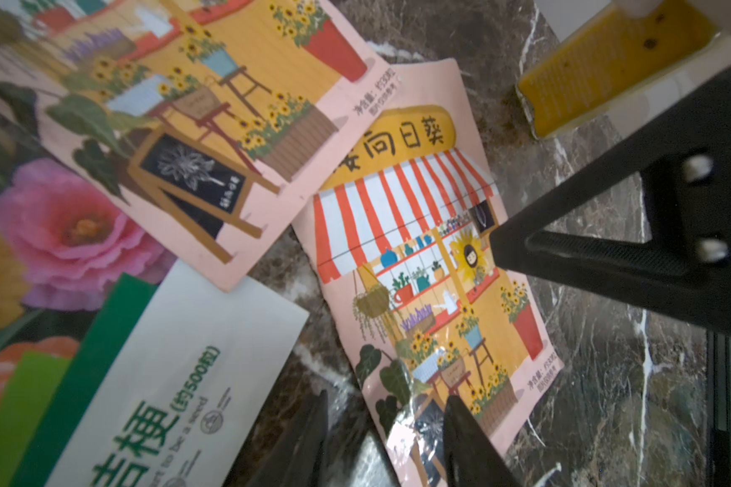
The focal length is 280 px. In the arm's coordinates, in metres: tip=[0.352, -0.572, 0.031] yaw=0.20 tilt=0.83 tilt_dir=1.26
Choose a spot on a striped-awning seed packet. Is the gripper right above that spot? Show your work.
Striped-awning seed packet: pixel (440, 325)
Going straight down, the gripper lands at: (368, 401)
Error right in the picture ≈ 0.034 m
Error up in the picture ≈ 0.025 m
Picture right, in the arm's axes = (cos(yaw), sin(yaw)) = (cos(0.20), sin(0.20)) = (0.980, 0.199)
Picture up, in the arm's axes = (-sin(yaw), cos(yaw)) = (-0.199, 0.980)
Move = error right × picture right + error up × picture up = 0.034 × (0.980, 0.199) + 0.025 × (-0.199, 0.980) = (0.028, 0.031) m
Target = tip + move = (0.352, -0.572) + (0.028, 0.031) = (0.380, -0.541) m
Length of the move = √(0.028² + 0.031²) = 0.042 m
Lined up (within 0.02 m)? 0.042 ≥ 0.02, so no
